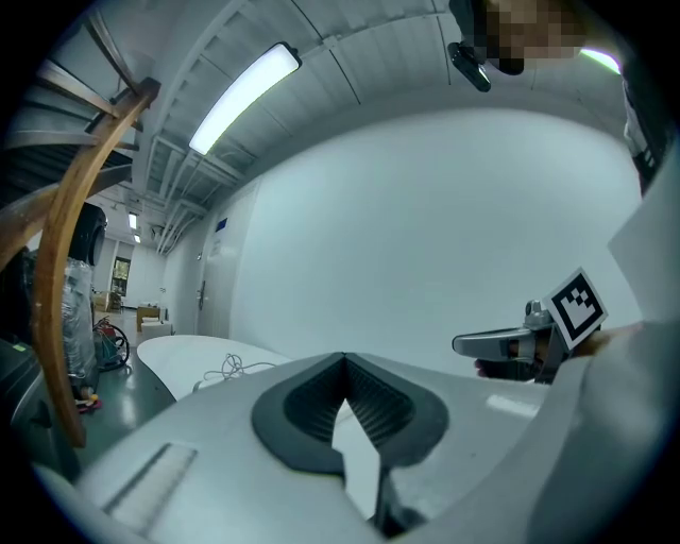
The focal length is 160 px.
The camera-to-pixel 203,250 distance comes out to 162.7 centimeters.
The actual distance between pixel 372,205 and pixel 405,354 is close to 61.7 centimeters.
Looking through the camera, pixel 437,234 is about 53.4 centimeters away.
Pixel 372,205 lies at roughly 67.7 centimeters from the camera.
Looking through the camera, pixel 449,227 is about 51.5 centimeters away.
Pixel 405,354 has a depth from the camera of 50.6 centimeters.
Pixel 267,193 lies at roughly 111.3 centimeters from the camera.
